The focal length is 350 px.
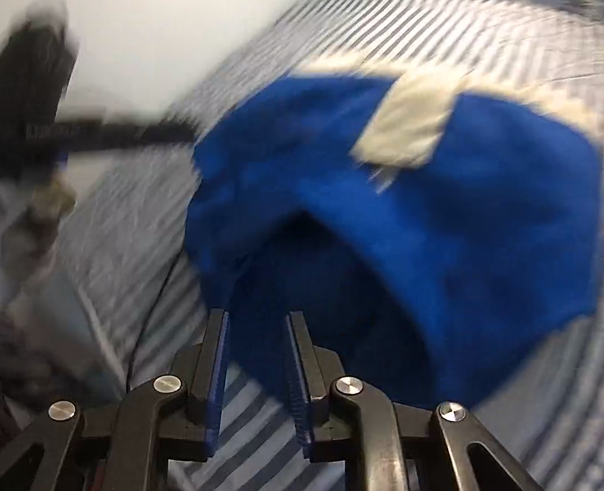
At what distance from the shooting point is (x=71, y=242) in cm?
41.3

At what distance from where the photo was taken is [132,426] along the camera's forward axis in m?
0.059

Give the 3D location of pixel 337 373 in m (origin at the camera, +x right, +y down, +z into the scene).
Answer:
(0.010, 0.034, 0.088)

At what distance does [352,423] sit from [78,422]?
0.061 metres

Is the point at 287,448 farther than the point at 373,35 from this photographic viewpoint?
No

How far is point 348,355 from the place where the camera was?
0.204 meters

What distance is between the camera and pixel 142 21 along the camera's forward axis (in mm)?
474

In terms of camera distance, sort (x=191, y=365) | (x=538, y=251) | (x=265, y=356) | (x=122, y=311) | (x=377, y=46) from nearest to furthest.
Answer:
(x=191, y=365), (x=538, y=251), (x=265, y=356), (x=122, y=311), (x=377, y=46)

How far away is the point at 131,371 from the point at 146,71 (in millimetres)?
525

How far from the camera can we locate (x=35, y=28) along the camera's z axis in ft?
0.457

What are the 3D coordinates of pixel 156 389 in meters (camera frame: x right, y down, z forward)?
(-0.033, 0.035, 0.072)

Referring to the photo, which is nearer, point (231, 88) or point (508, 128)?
point (508, 128)

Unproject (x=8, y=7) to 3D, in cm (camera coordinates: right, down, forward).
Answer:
(-44.2, -37.4, 29.0)

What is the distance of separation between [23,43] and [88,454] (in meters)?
0.230

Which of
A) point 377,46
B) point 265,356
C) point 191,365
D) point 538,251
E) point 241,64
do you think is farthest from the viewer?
point 241,64

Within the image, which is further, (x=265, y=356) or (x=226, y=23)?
(x=226, y=23)

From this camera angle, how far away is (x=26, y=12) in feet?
1.040

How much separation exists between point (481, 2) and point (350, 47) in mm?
243

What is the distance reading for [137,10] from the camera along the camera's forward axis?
1.502 ft

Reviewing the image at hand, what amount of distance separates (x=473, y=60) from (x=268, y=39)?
36.9cm

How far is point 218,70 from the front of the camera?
1.766ft

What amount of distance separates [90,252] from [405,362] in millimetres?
383

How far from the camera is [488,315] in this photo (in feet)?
0.575
